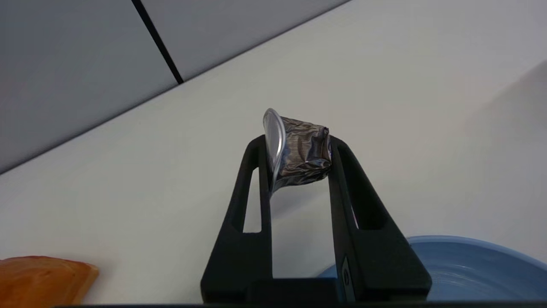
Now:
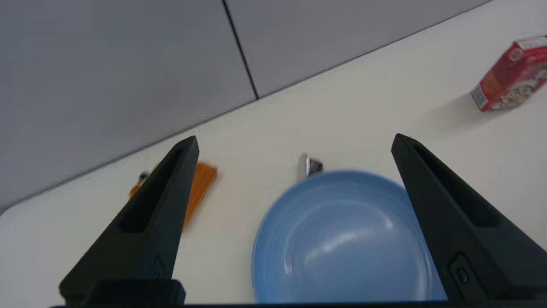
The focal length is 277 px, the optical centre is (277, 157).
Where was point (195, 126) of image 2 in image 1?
[39, 157]
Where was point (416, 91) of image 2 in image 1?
[467, 54]
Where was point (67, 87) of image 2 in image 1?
out of view
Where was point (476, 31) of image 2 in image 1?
out of view
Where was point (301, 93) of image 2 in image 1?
[263, 68]
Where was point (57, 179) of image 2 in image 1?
out of view
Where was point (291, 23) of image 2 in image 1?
out of view
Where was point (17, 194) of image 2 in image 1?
out of view
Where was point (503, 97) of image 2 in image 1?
out of view
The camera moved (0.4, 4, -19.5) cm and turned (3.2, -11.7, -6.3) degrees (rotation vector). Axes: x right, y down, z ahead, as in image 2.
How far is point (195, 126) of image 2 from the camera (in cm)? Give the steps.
Same point in image 1: (39, 157)
Lens distortion: small
With the camera's turn undone = (39, 157) rotated by (-3.2, 11.7, 6.3) degrees = (124, 152)
Shift in x = 124 - 195 = -71 px
Pixels from centre = 124 - 277 = -153 px
Depth = (focal length * move right - pixels from centre * move ahead) / shift = (277 * 0.4 - (-153) * (-19.5)) / (-71) = (110.8 - 2983.5) / (-71) = -2872.7 / (-71) = 40.5 cm
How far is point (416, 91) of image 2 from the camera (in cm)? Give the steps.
Same point in image 1: (467, 54)
Lens distortion: small
With the camera's turn undone = (467, 54) rotated by (-3.2, 11.7, 6.3) degrees = (572, 82)
Shift in x = 572 - 416 = 156 px
Pixels from centre = 572 - 277 = 295 px
Depth = (focal length * move right - pixels from centre * move ahead) / shift = (277 * 0.4 - 295 * (-19.5)) / 156 = (110.8 - (-5752.5)) / 156 = 5863.3 / 156 = 37.6 cm
